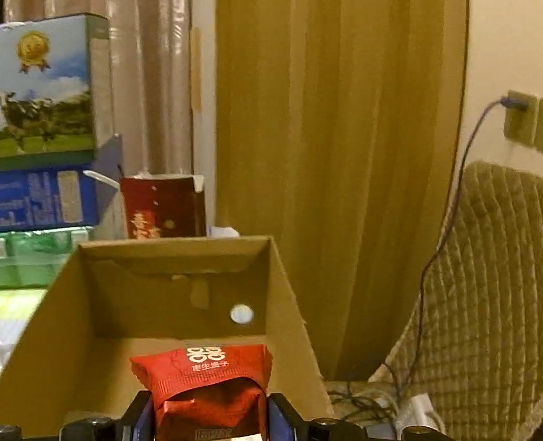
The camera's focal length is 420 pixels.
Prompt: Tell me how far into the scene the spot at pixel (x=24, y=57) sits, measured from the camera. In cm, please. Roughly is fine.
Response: 44 cm

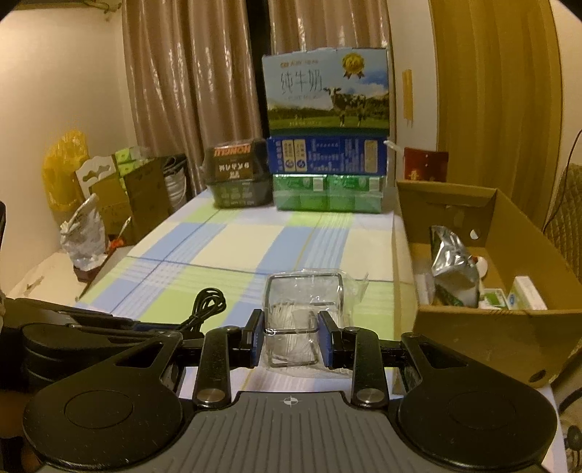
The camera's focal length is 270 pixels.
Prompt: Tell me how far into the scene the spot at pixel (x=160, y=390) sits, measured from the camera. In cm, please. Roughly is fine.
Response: 5 cm

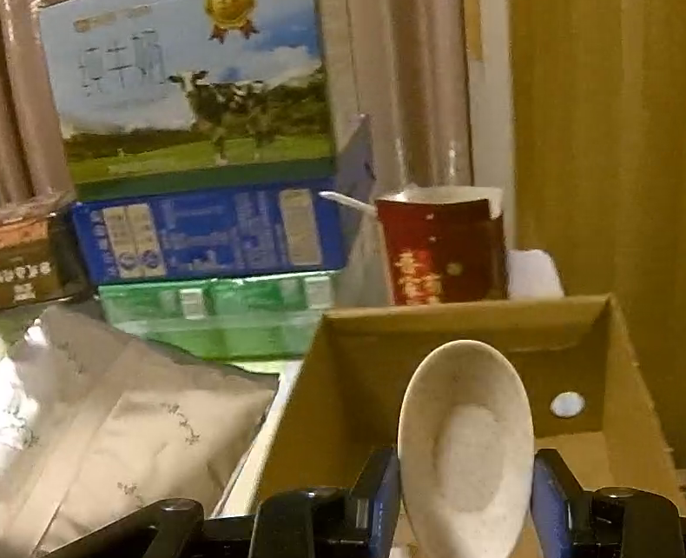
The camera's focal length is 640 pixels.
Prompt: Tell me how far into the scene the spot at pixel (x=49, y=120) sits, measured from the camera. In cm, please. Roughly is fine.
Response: 160 cm

